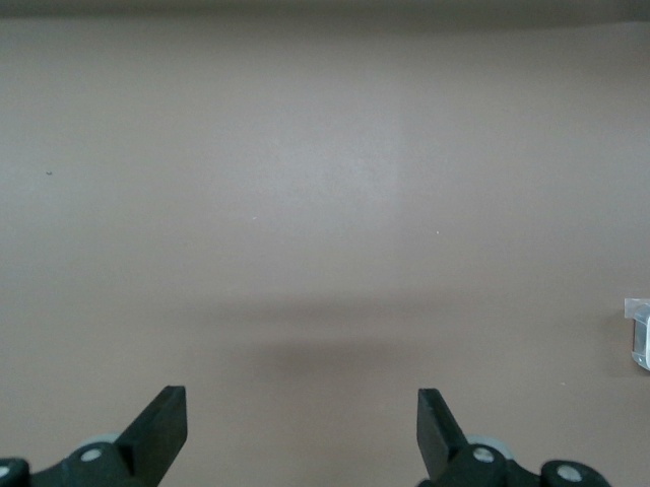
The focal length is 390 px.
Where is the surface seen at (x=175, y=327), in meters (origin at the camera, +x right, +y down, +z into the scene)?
(-0.234, 0.121, 0.600)

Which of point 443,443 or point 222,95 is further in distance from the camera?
point 222,95

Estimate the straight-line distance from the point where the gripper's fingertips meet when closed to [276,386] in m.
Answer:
0.470

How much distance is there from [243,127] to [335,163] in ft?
0.486

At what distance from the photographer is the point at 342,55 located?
580 millimetres

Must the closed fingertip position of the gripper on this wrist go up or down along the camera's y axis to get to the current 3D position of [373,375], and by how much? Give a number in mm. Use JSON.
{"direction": "down", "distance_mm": 134}

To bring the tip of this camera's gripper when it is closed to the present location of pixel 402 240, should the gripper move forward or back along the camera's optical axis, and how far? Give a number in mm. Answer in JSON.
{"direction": "forward", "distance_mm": 428}

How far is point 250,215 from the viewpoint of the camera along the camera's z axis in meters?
0.591

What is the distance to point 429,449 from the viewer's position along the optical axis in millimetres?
133

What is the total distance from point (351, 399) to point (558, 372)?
32.1cm

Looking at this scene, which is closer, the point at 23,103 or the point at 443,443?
the point at 443,443

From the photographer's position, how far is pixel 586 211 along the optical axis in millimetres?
590

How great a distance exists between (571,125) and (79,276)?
77.7 centimetres

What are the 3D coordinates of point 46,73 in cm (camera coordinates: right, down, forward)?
(-42.0, -26.0, 58.2)

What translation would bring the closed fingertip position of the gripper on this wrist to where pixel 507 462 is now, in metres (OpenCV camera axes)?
(0.058, -0.006, -0.061)

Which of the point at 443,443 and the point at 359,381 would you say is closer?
the point at 443,443

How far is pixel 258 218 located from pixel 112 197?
0.734ft

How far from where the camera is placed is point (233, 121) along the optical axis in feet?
1.918

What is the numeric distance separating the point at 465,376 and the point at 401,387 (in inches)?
3.92

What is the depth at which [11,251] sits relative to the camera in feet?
1.951

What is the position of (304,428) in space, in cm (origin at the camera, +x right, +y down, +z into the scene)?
(-3.7, 28.0, 60.7)

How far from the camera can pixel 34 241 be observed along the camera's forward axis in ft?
1.948

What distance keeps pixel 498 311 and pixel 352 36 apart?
18.43 inches

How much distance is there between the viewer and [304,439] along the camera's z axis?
1.995ft

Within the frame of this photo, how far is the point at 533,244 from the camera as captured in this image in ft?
1.943
